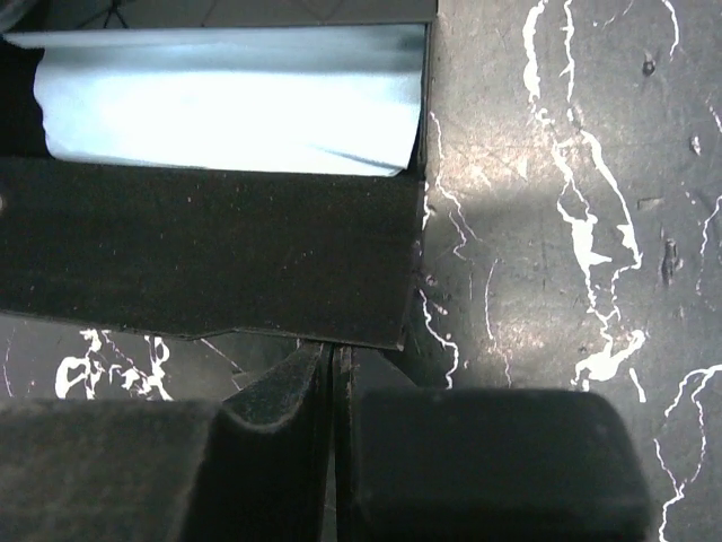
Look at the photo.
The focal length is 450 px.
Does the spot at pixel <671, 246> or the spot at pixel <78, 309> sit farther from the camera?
The spot at pixel <78, 309>
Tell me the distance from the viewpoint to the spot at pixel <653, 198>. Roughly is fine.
Approximately 132 millimeters
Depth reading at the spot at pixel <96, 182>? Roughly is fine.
Approximately 161 millimeters
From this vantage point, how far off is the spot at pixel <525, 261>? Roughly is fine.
Approximately 141 millimeters
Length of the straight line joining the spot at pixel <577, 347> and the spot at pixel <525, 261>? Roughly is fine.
Approximately 32 millimeters
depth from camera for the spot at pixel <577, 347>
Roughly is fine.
Approximately 141 millimeters
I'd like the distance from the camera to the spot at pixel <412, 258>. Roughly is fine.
Approximately 144 millimeters
